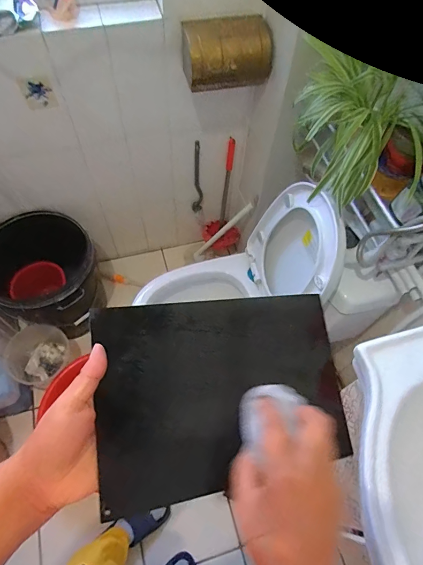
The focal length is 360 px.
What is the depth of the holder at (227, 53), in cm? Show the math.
Opposite edges: (181, 53), (273, 53)
True span ≈ 23.9 cm
Span in the image = 273 - 181 = 92 px
Distance from the camera = focal length · true span / span in the image = 360 · 23.9 / 92 = 93.5 cm
